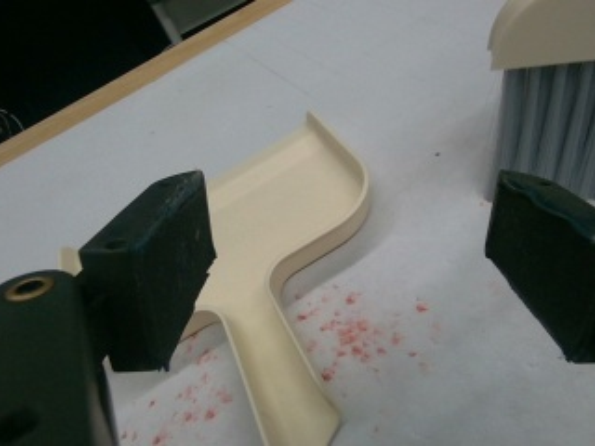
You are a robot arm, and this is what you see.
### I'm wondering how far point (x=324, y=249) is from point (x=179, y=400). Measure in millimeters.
Roughly 95 mm

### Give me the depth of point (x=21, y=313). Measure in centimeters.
Roughly 6.7 cm

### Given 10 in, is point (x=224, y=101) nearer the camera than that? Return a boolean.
False

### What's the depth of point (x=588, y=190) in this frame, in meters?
Roughly 0.178 m

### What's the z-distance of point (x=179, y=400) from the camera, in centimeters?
Roughly 18.3 cm

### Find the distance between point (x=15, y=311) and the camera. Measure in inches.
Roughly 2.6 in

